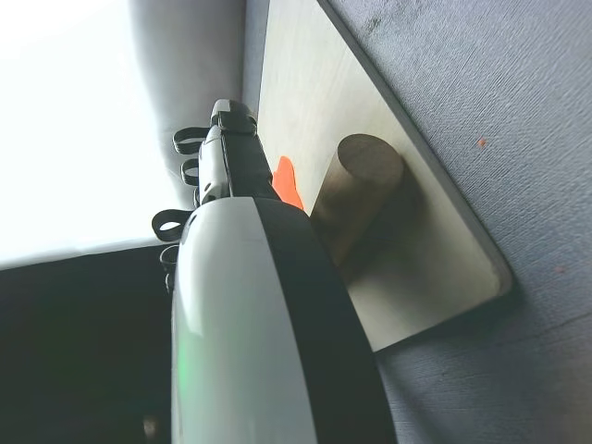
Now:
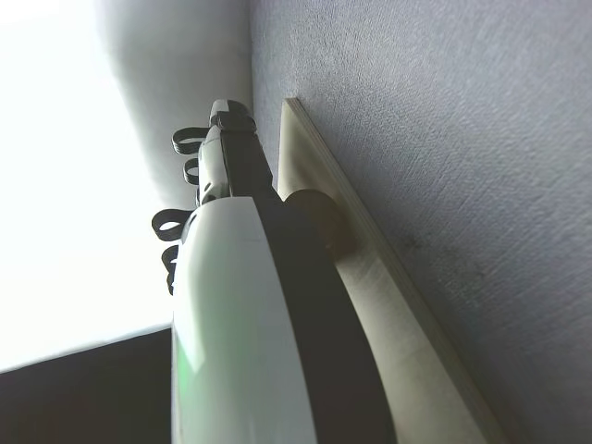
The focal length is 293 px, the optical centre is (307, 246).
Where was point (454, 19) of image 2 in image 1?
out of view
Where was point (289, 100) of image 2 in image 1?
out of view
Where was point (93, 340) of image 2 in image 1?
[64, 252]
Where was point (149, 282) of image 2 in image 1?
[126, 187]
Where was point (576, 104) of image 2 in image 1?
out of view
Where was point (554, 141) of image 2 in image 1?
out of view
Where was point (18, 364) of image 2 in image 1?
out of view
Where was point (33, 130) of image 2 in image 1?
out of view
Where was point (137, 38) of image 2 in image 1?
out of view
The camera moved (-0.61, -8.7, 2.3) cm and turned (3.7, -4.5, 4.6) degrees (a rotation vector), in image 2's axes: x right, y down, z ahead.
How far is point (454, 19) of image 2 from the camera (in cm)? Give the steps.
Same point in image 1: out of view, so can't triangulate
Estimated depth ≈ 6.4 cm
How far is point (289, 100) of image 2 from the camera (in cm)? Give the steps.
Same point in image 1: out of view, so can't triangulate
Estimated depth ≈ 15.5 cm
